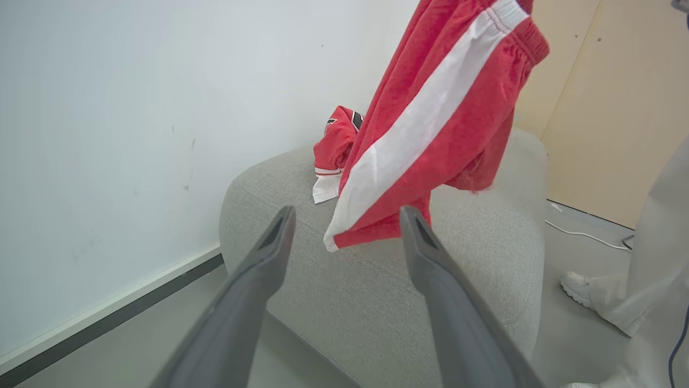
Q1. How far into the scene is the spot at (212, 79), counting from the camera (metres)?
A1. 0.525 m

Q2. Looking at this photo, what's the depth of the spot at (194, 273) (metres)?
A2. 0.634 m

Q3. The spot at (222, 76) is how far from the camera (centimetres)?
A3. 54.0 cm

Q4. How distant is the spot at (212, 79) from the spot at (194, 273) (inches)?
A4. 17.8 in

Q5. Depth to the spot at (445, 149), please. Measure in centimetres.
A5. 17.1 cm

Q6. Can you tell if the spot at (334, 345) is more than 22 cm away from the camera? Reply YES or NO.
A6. YES

